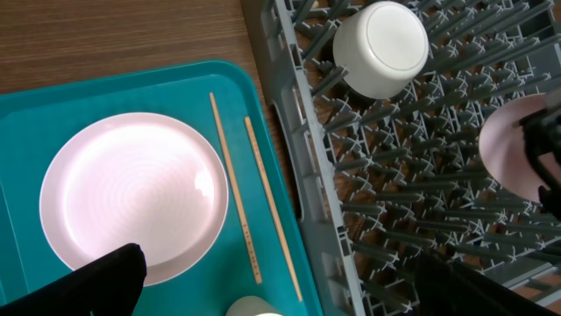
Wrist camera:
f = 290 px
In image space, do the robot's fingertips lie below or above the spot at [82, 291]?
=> above
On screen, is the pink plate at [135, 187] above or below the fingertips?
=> above
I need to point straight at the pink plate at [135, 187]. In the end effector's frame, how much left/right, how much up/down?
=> left by 164 millimeters, then down by 97 millimeters
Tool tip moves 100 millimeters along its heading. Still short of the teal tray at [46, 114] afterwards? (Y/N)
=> Y
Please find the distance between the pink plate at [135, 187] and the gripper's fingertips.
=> 277 millimeters
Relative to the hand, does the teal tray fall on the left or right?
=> left
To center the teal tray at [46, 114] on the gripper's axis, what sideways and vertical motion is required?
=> left by 257 millimeters, then down by 20 millimeters
